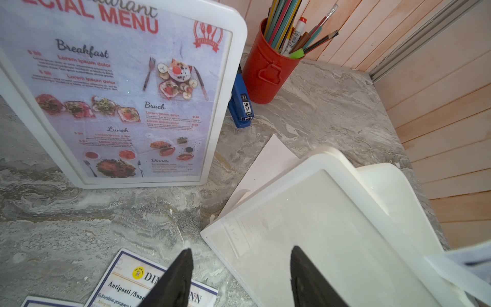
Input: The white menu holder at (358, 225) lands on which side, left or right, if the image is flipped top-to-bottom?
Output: Right
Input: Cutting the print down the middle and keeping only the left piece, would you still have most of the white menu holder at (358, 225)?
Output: No
